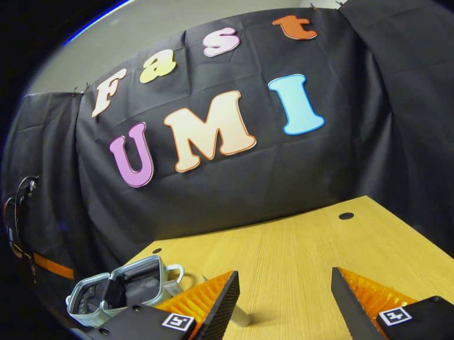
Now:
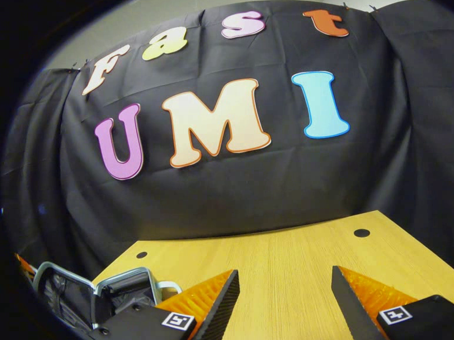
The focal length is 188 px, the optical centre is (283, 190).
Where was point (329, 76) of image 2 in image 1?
[301, 78]
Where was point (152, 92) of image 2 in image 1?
[154, 111]
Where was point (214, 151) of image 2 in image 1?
[210, 155]
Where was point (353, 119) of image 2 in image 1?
[327, 113]
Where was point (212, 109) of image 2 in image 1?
[204, 120]
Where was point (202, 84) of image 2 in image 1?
[194, 100]
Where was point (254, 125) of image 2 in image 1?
[241, 130]
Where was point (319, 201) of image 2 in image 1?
[306, 190]
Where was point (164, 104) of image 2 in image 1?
[166, 121]
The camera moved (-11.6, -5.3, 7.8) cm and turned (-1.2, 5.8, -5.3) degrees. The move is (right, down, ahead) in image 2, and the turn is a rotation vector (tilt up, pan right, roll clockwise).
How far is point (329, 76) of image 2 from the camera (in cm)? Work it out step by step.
Match in image 1: (301, 78)
Lens distortion: too large to triangulate
Depth by eye ≈ 59.0 cm
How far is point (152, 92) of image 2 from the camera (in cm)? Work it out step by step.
Match in image 1: (154, 111)
Lens distortion: too large to triangulate
Depth by eye ≈ 52.7 cm
